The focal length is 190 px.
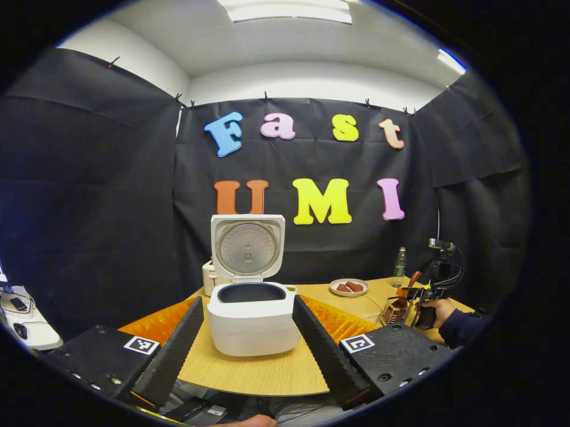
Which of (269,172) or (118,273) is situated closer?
(118,273)

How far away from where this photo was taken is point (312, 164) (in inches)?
44.30

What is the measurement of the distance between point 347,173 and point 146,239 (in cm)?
123.4

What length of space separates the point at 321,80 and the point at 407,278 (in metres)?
1.843

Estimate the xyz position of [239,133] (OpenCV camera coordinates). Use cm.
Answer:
(-27.4, -58.7, 109.5)

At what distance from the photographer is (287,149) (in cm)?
111.8

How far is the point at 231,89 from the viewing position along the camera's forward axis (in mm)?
1246

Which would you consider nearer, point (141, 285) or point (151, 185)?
point (141, 285)

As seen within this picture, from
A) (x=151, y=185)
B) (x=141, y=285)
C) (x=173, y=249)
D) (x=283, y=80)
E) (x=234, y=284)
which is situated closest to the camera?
(x=234, y=284)

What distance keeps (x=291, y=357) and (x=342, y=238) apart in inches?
32.43

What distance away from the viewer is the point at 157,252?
82.3 cm

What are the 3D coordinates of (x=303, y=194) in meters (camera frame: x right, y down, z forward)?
(0.108, -0.128, 1.108)

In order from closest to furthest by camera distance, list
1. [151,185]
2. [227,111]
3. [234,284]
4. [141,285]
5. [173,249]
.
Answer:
[234,284], [141,285], [151,185], [173,249], [227,111]

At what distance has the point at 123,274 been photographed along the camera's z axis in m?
0.600

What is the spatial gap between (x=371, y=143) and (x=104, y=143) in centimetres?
154.6

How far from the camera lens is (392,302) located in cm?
46.3

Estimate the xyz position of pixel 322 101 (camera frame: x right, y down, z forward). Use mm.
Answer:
(311, -911, 1133)

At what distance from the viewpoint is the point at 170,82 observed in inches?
49.83

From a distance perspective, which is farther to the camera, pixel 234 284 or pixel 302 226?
pixel 302 226

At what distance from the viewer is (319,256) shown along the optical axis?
41.32 inches

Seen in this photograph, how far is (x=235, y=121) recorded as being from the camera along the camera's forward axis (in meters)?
1.094

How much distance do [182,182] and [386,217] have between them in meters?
1.277

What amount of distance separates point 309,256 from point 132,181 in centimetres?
105.8
